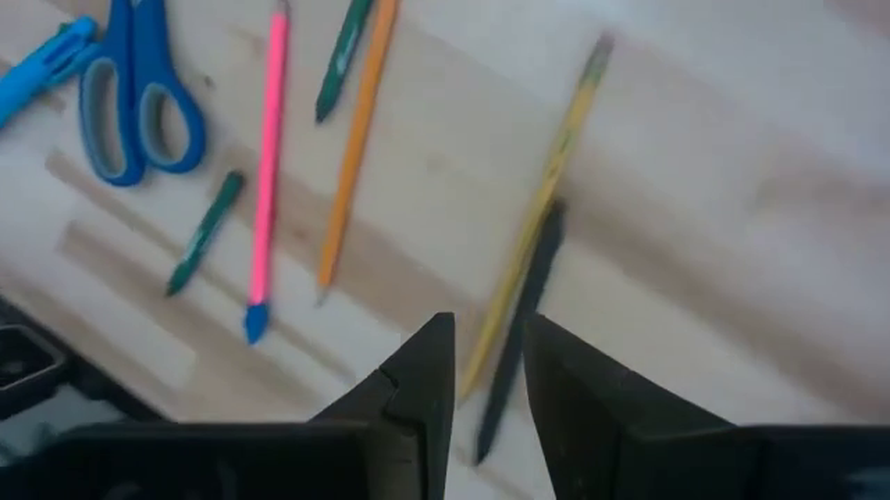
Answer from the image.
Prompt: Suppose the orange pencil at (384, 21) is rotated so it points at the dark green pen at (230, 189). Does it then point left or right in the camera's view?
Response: left

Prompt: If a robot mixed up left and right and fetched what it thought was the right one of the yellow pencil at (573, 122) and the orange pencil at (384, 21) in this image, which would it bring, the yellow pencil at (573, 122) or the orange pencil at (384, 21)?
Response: the orange pencil

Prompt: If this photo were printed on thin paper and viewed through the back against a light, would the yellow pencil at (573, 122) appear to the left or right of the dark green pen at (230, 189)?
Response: left

